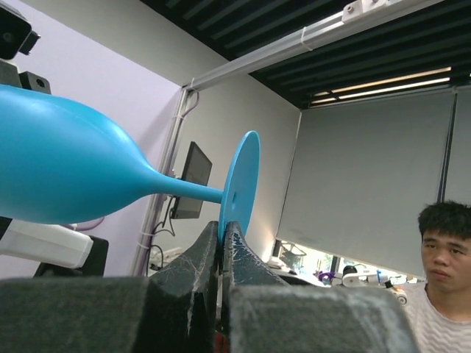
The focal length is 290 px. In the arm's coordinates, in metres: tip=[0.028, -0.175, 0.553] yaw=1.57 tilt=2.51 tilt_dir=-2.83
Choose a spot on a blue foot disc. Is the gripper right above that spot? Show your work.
Blue foot disc: at (234, 202)
Spot straight below the gripper: (223, 227)
Error right in the picture ≈ 0.003 m
Error up in the picture ≈ -0.002 m
Picture right, in the arm's axes = (cos(yaw), sin(yaw)) = (cos(1.57), sin(1.57)) = (0.001, 1.000)
Picture up, in the arm's axes = (-sin(yaw), cos(yaw)) = (-1.000, 0.001)
Move = error right × picture right + error up × picture up = 0.003 × (0.001, 1.000) + (-0.002) × (-1.000, 0.001) = (0.002, 0.003) m
New position = tip + move = (0.028, -0.175) + (0.002, 0.003) = (0.030, -0.172) m
Distance to move = √(0.002² + 0.003²) = 0.004 m
Lined up (within 0.02 m)? 0.004 < 0.02, so yes
